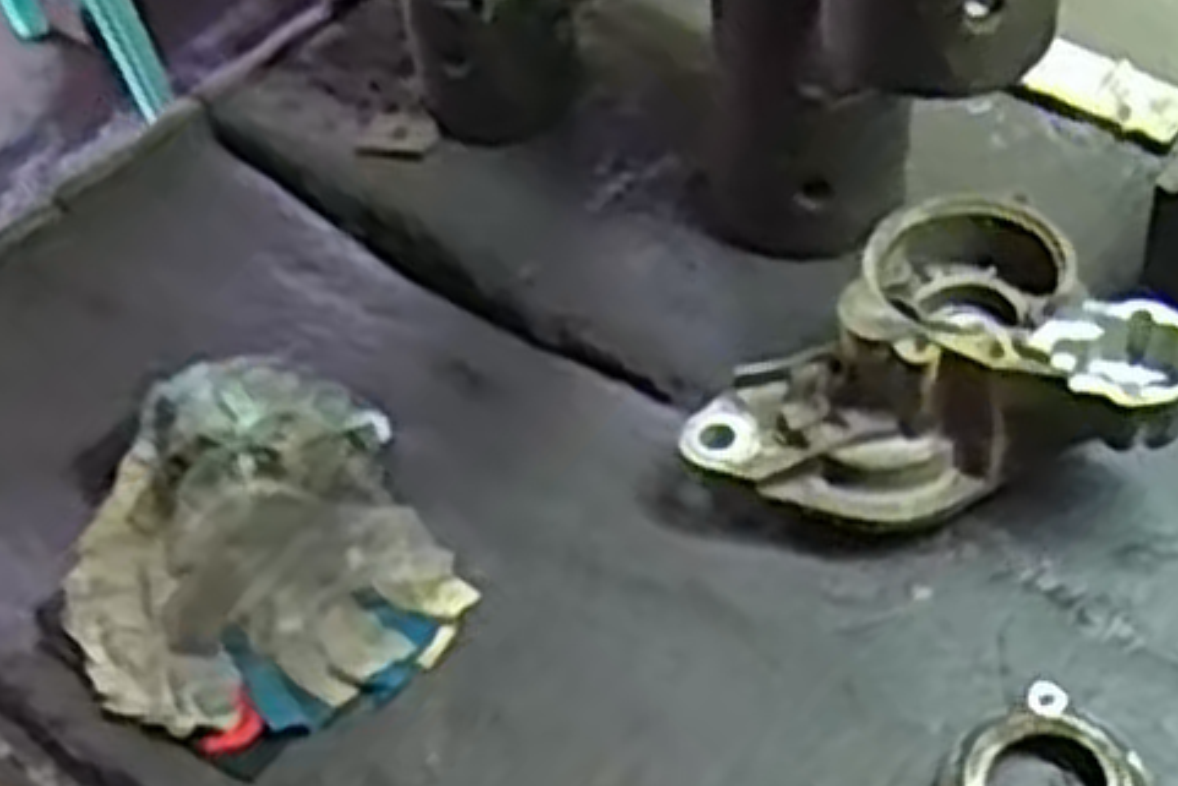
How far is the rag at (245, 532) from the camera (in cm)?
72.6
